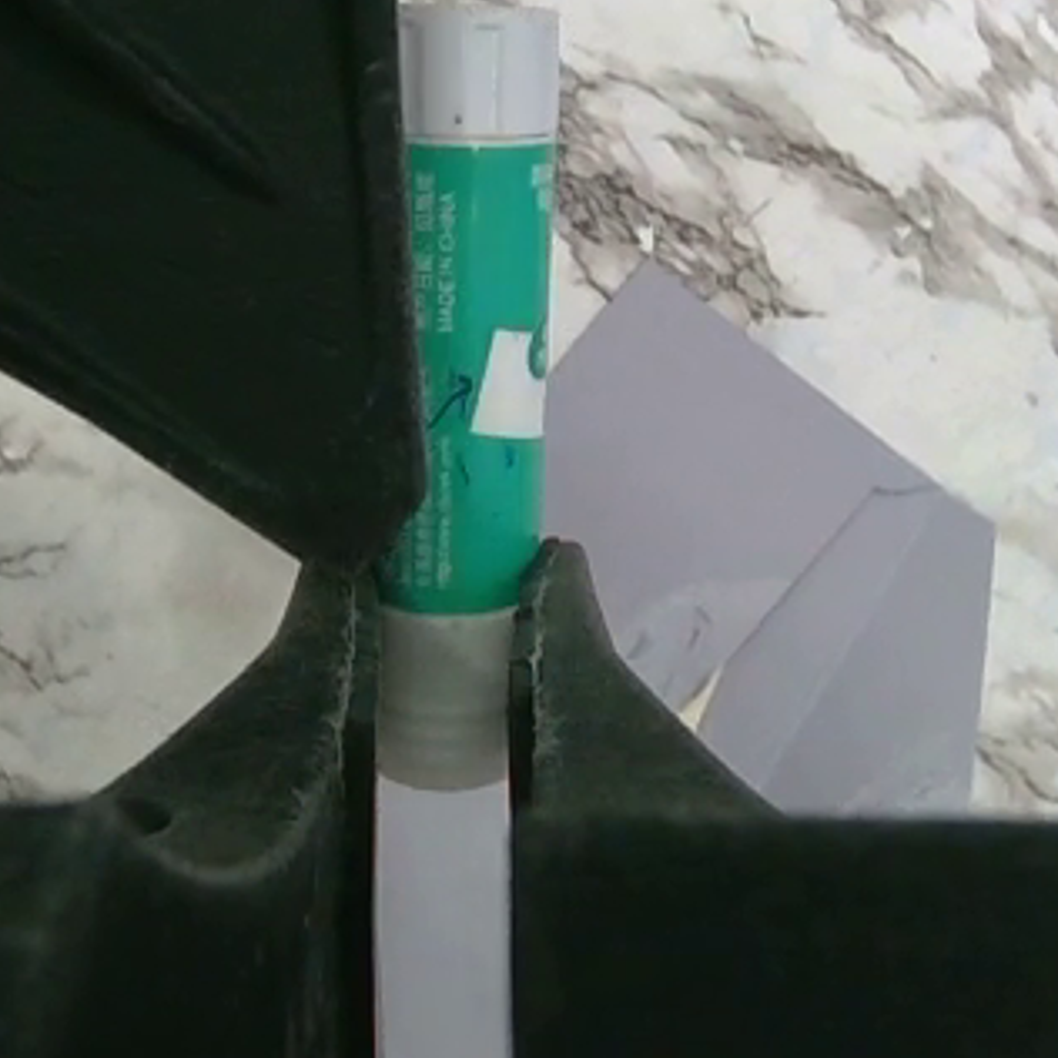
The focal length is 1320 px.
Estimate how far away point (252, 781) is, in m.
0.082
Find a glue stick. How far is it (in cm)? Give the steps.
Position in the image: (463, 359)
Edges: (456, 788), (480, 12)
Apparent size = √((480 - 456)² + (788 - 12)²) = 776 px
Actual size ≈ 7.8 cm
Distance = focal length · actual size / apparent size = 1320 · 7.8 / 776 = 13.3 cm
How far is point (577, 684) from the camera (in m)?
0.100
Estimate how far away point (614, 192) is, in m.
0.400
